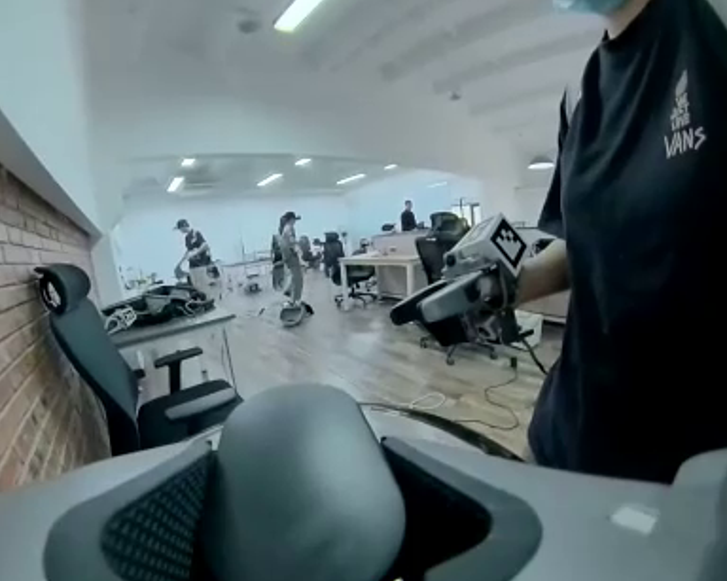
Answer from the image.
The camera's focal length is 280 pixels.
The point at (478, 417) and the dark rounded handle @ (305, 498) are 1.91 meters apart.
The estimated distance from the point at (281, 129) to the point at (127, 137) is 1.58 meters.
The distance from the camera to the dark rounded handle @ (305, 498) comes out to 0.08 meters.
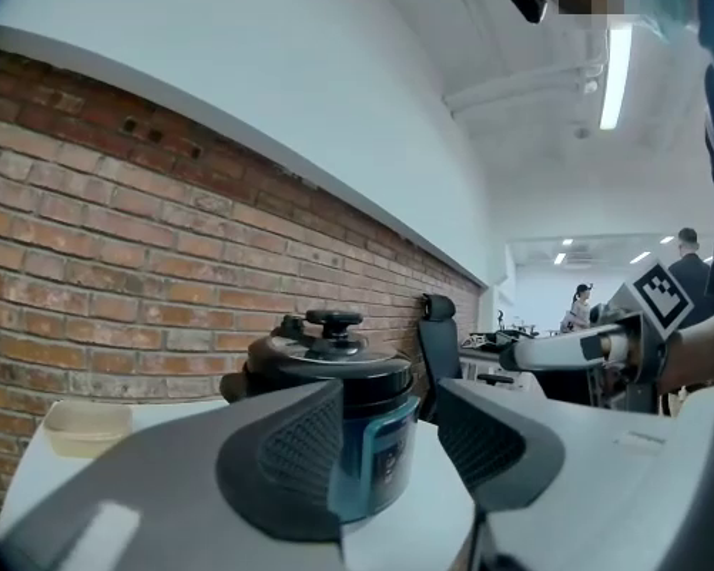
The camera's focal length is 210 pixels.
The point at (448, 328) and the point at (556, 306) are 4.61 meters apart.
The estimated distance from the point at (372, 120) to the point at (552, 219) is 2.72 meters.
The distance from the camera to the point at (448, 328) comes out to 1.34 meters.
